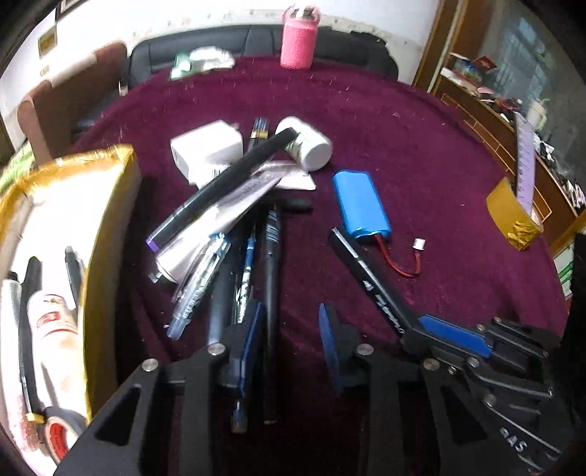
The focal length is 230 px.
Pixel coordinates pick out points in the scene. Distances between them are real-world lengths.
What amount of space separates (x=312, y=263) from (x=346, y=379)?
94mm

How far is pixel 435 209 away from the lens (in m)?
0.206

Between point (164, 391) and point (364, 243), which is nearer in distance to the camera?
point (164, 391)

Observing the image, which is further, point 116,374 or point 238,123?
point 238,123

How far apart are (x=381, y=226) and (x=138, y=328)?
179mm

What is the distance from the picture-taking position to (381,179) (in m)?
0.216

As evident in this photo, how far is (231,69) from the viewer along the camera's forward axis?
1.282ft

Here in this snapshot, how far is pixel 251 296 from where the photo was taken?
0.130m

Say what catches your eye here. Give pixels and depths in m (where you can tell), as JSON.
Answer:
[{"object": "white charger", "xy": [207, 148], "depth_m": 0.170}, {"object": "cloth", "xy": [201, 60]}, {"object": "white bottle", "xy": [309, 144], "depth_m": 0.181}, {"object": "black pen", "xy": [271, 293], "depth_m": 0.131}, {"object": "tape roll", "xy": [56, 432]}, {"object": "gold-edged tray", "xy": [106, 227], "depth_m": 0.107}]

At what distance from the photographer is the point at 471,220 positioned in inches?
8.21

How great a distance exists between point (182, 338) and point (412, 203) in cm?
23.1

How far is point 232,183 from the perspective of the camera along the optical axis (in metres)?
0.153

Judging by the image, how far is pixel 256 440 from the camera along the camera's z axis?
0.291ft

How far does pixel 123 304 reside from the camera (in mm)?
113

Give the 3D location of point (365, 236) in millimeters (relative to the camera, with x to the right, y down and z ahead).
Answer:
(54, -8, 157)

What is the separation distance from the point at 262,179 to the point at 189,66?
1.452ft

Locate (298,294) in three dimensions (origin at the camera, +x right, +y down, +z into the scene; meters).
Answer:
(0.004, 0.030, 0.140)

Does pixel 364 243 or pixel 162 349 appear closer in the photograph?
pixel 162 349
